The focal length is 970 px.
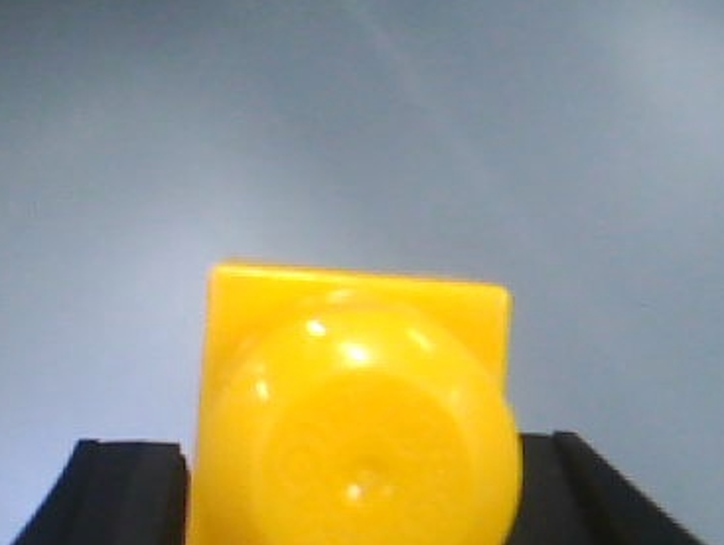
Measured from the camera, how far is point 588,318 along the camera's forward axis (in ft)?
4.079

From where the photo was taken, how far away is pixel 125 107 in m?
1.282

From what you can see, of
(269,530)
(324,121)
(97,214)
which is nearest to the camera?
(269,530)

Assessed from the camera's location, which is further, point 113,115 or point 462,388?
point 113,115

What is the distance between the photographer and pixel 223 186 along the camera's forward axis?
1251mm

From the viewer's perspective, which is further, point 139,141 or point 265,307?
point 139,141

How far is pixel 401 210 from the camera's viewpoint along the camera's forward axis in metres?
1.273

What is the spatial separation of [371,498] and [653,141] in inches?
53.75

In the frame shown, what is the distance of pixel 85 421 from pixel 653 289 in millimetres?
721

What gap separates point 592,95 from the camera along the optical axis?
1.400m

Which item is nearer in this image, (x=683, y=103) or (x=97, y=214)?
(x=97, y=214)

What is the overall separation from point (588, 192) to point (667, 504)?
417 millimetres

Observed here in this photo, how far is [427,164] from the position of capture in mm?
1310

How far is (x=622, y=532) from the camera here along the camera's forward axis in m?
0.096

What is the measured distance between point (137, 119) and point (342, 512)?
1.243 metres

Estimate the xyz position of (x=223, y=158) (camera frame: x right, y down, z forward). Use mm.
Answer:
(-181, -148, 1269)

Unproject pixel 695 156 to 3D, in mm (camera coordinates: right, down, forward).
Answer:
(460, -160, 1376)

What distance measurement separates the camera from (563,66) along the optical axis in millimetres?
1416

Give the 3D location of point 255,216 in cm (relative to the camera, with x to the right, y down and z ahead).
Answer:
(-13.6, -7.2, 123.7)

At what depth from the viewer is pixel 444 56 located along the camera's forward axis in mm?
1397

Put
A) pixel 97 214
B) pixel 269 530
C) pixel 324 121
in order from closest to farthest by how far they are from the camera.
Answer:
pixel 269 530 → pixel 97 214 → pixel 324 121

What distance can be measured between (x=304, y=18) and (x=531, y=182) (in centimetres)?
40.0
